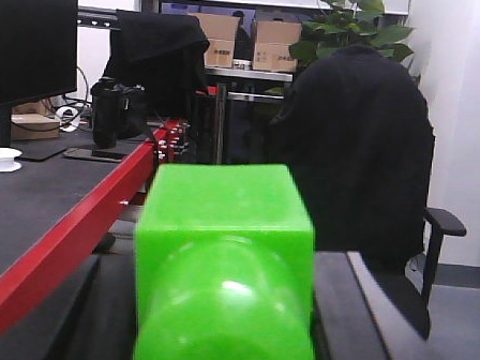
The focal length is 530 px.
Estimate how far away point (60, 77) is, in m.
1.61
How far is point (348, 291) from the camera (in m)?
0.09
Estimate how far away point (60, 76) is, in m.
1.61
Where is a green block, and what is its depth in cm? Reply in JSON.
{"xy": [222, 226], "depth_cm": 8.4}
